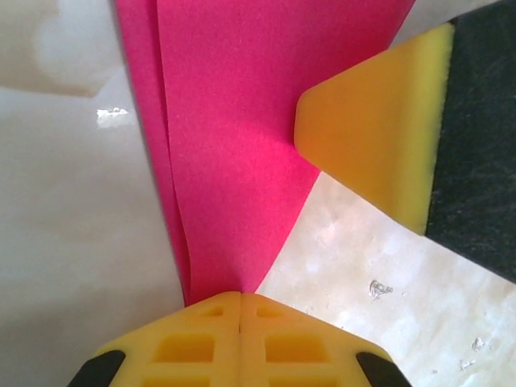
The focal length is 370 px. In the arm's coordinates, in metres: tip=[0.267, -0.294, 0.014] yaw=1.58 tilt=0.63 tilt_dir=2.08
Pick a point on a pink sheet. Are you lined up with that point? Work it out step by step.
Pink sheet: at (253, 23)
Going straight down, the gripper lands at: (235, 308)
Offset right in the image ~ 0.003 m
Offset up in the image ~ 0.070 m
Image right, in the arm's axes = (cos(yaw), sin(yaw)) = (cos(1.58), sin(1.58)) = (-0.009, 1.000)
Image up, in the arm's axes = (-sin(yaw), cos(yaw)) = (-1.000, -0.009)
Move = offset right * image right + offset up * image up = 0.003 * (-0.009, 1.000) + 0.070 * (-1.000, -0.009) = (-0.070, 0.002) m
Goal = tip + move = (0.267, -0.294) + (-0.070, 0.002) = (0.197, -0.292) m
Distance to move = sqrt((-0.070)**2 + 0.002**2) = 0.070 m
Lined up (within 0.02 m)? 0.070 >= 0.02, so no
